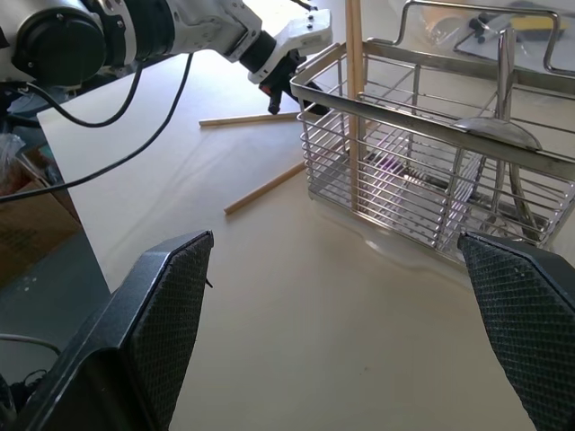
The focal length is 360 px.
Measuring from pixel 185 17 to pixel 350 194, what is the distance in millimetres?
230

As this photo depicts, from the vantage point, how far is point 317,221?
0.364 meters

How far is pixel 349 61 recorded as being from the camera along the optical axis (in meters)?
0.310

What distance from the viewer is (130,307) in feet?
0.200

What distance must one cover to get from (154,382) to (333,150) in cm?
29.4

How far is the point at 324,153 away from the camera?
1.184ft

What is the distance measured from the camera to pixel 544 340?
2.58 inches

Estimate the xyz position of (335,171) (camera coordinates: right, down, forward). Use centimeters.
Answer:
(5.6, -4.6, 37.5)

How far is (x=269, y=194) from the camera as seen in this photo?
0.404 m

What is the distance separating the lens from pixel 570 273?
0.222ft

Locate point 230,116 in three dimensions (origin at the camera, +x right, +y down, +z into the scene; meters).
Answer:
(-0.078, -0.148, 0.530)

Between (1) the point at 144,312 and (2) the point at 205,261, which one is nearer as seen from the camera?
(1) the point at 144,312

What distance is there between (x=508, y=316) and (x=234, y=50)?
0.396 m

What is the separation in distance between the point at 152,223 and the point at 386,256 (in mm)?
256

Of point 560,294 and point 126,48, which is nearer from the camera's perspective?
point 560,294

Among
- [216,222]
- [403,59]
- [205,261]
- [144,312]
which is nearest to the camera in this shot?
[144,312]

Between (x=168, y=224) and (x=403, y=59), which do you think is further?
(x=168, y=224)

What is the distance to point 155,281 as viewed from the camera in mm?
67

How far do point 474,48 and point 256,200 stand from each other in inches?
15.94

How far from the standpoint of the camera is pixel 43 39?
0.252 m

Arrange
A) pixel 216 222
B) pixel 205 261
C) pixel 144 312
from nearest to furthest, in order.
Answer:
1. pixel 144 312
2. pixel 205 261
3. pixel 216 222

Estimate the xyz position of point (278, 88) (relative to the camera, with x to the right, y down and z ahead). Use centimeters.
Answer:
(-0.6, -15.7, 43.9)

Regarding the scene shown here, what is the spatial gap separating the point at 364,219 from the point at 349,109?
12.8cm
